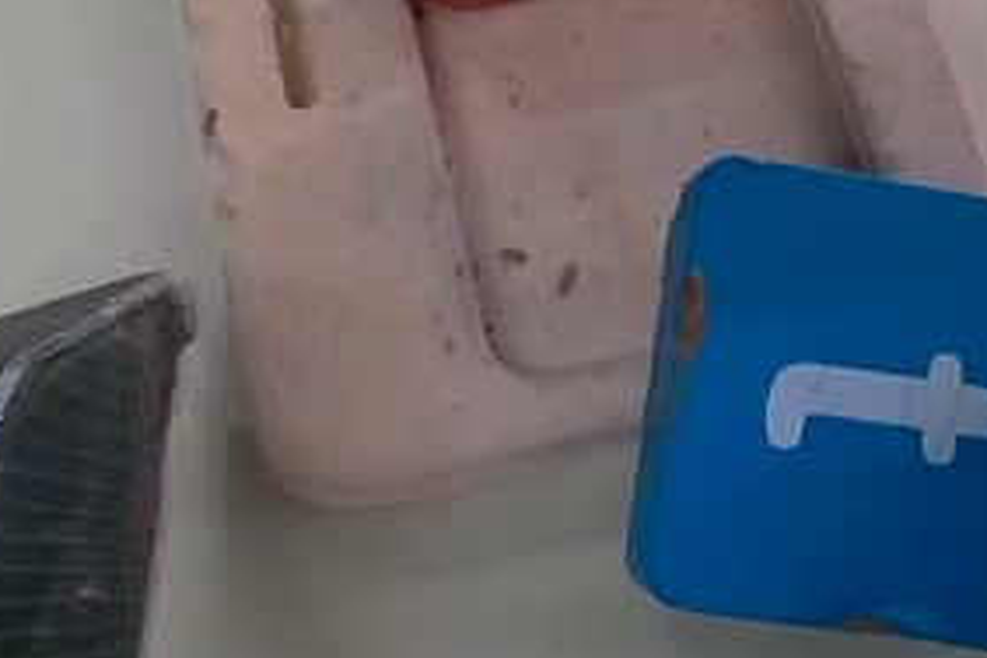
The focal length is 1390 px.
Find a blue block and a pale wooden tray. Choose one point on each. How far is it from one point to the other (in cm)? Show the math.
Blue block: at (869, 439), depth: about 9.4 cm
Pale wooden tray: at (449, 180), depth: about 11.2 cm
Gap across the image: about 3.5 cm
Depth gap = 11.2 - 9.4 = 1.8 cm
Straight-line distance = sqrt(gap across the image^2 + depth gap^2) = sqrt(3.5^2 + 1.8^2) = 3.9 cm
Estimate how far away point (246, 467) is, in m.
0.108
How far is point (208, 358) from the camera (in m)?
0.112
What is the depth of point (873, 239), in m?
0.098
